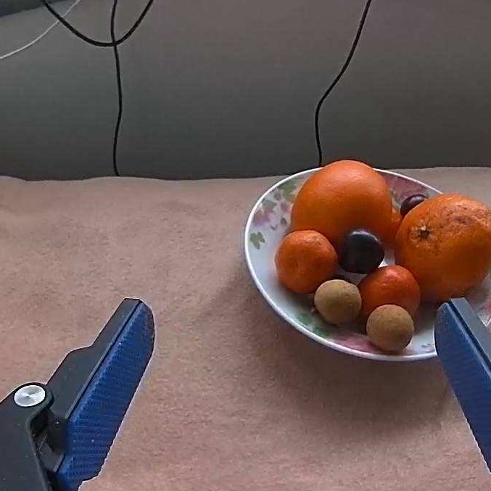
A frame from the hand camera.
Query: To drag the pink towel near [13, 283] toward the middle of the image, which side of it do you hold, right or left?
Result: Right
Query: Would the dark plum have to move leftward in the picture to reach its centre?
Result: Yes
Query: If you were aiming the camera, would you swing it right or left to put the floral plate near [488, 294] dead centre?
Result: Right
